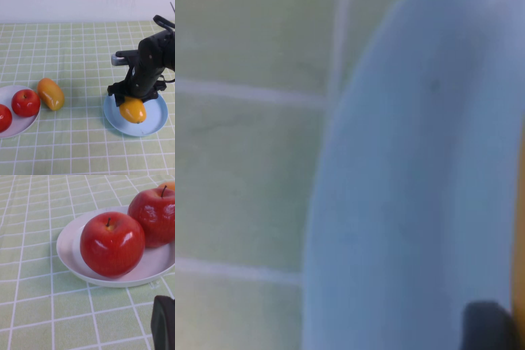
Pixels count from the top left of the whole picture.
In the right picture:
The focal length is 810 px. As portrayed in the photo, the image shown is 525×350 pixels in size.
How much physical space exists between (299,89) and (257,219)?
0.100 ft

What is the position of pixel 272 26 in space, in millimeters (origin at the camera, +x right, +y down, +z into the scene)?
(-16, -32, 178)

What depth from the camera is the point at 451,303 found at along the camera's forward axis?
17.6 centimetres

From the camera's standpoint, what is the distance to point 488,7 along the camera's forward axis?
0.545ft

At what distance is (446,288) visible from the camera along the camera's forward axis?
0.575 feet

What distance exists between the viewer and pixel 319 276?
177 mm

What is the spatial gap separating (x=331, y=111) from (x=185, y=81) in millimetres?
32

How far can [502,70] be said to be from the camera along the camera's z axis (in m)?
0.169

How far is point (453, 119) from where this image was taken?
6.73 inches

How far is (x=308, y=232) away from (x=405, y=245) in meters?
0.021

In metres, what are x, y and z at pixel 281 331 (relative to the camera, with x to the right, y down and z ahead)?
(-0.015, 0.036, 0.185)

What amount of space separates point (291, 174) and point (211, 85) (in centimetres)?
2.6

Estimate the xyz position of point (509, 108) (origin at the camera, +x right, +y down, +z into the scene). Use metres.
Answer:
(0.034, -0.014, 0.170)

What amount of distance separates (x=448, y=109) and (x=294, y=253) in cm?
4.7

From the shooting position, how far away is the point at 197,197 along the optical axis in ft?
0.600

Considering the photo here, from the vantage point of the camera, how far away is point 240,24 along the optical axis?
17.8 centimetres

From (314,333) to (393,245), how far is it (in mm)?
26

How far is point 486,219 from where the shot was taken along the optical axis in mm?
174
